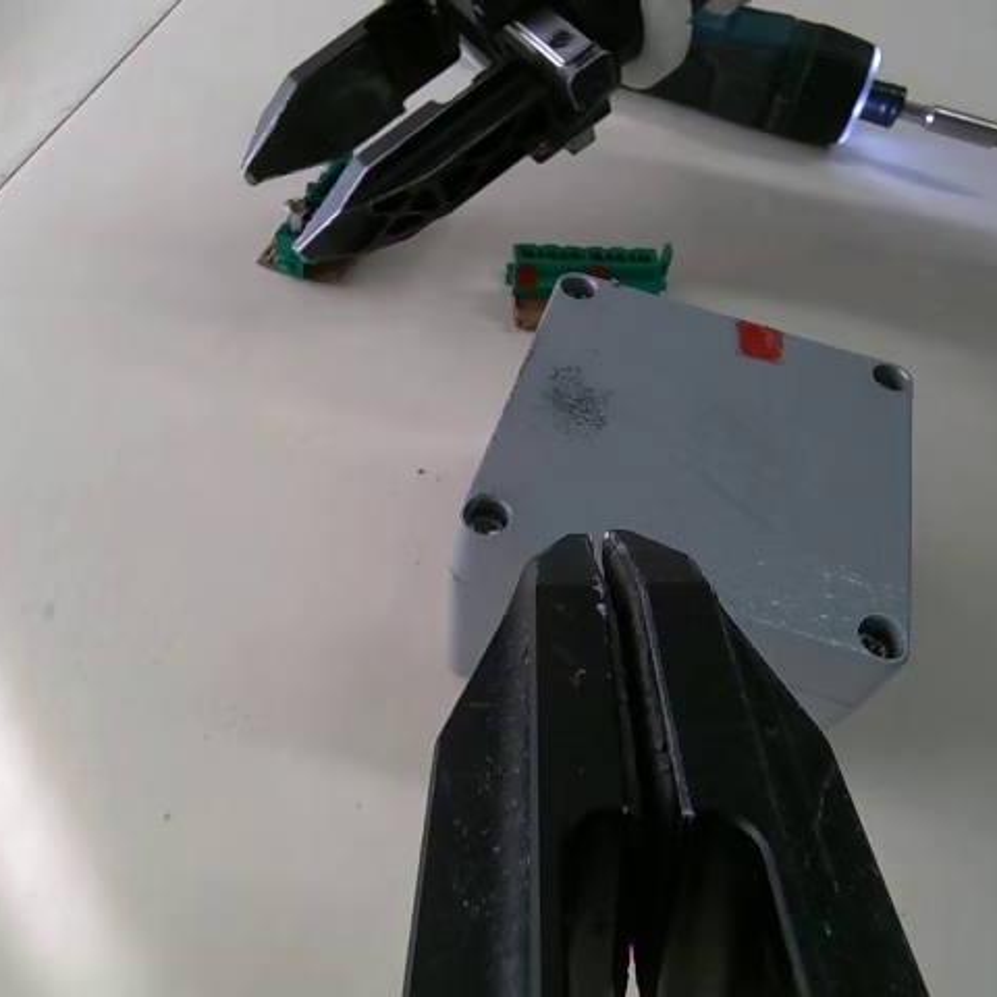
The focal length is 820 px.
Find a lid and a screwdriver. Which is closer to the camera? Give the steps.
Lid: at (728, 468), depth ~ 15.1 cm
Screwdriver: at (769, 79), depth ~ 29.5 cm
Compare the depths: 15.1 < 29.5
Closer to the camera: lid
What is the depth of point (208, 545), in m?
0.194
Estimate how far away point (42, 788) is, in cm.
16.0
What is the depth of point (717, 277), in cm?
26.6
